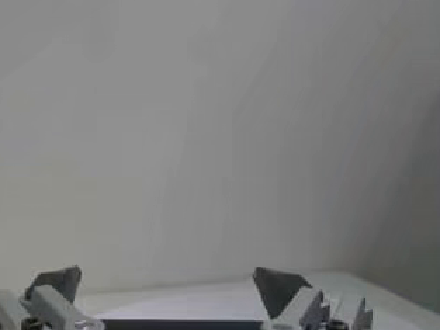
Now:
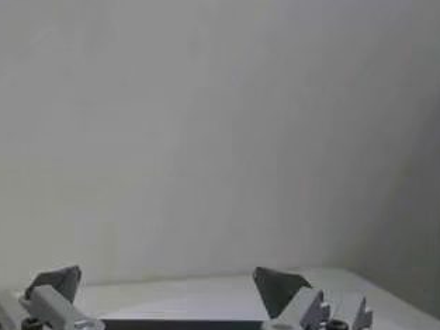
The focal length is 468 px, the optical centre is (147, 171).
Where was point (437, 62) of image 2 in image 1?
[429, 66]
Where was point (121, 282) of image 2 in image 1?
[125, 289]
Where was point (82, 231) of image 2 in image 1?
[85, 238]
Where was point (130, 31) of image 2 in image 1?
[128, 45]
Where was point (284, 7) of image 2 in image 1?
[276, 18]
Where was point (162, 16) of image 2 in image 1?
[158, 30]
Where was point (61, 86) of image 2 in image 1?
[63, 99]
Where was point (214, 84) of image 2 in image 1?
[210, 94]
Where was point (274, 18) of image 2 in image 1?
[267, 29]
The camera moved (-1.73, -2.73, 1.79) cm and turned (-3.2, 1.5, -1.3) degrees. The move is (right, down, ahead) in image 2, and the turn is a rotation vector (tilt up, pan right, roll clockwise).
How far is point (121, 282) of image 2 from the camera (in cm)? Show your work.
Same point in image 1: (125, 289)
Lens distortion: small
Corrected for the turn = (125, 289) rotated by (3.2, -1.5, 1.3) degrees = (111, 261)
Parallax in y = 261 - 282 = -21 px
Pixels from centre = 261 - 171 = 90 px
Depth = (focal length * move down - pixels from centre * move ahead) / parallax = (468 * (-2.73) - 90 * 1.79) / (-21) = (-1277.64 - 161.1) / (-21) = -1438.74 / (-21) = 68.5 cm
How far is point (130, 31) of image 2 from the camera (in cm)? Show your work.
Same point in image 1: (128, 45)
Lens distortion: small
Corrected for the turn = (128, 45) rotated by (3.2, -1.5, 1.3) degrees = (119, 16)
Parallax in y = 16 - 31 = -15 px
Pixels from centre = 16 - 171 = -155 px
Depth = (focal length * move down - pixels from centre * move ahead) / parallax = (468 * (-2.73) - (-155) * 1.79) / (-15) = (-1277.64 - (-277.45)) / (-15) = -1000.19 / (-15) = 66.7 cm
